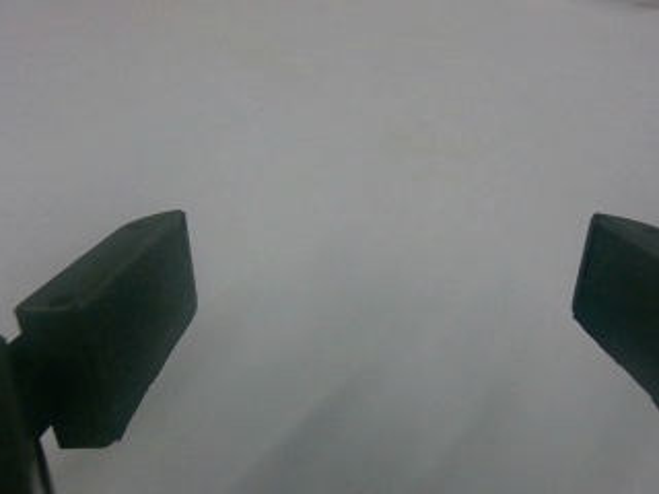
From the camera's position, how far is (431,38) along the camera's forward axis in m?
0.30

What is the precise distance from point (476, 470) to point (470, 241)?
0.283 feet

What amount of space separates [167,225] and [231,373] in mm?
68

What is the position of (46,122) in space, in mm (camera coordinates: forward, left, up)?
(232, 142, 63)

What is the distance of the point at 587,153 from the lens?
0.22 metres

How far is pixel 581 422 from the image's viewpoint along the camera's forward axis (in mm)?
130

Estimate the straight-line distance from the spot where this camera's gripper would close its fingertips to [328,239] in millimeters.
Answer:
69

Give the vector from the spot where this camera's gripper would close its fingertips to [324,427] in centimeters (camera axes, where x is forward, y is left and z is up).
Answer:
(1.9, 1.8, -5.0)

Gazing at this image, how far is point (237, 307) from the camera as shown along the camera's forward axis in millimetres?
157

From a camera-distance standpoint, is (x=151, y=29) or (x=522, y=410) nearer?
(x=522, y=410)

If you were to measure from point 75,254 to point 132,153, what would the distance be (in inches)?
2.50

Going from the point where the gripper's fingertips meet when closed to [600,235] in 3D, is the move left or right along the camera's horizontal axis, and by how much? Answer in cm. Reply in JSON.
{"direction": "right", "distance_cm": 3.9}

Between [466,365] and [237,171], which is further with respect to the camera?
[237,171]

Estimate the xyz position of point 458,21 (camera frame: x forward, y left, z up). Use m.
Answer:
(0.324, -0.095, 0.166)

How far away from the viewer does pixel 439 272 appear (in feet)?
0.55

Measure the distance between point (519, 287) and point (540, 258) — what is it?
19 millimetres

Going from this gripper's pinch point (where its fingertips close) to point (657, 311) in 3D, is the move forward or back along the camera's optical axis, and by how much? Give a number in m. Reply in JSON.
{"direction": "back", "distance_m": 0.036}

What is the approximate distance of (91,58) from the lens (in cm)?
27.8

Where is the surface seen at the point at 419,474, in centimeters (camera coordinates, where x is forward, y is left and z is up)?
(12.1, -2.5, -6.3)

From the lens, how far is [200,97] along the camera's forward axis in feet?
0.82

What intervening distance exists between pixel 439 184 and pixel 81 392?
0.17 meters

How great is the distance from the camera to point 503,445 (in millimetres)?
126

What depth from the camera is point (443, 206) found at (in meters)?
0.19

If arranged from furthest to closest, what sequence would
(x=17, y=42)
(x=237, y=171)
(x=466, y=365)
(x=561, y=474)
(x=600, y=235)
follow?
(x=17, y=42) → (x=237, y=171) → (x=466, y=365) → (x=561, y=474) → (x=600, y=235)

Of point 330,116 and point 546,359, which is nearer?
point 546,359

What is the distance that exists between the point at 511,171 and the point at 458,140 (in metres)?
0.03

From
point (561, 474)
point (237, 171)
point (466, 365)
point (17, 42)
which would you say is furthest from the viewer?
point (17, 42)
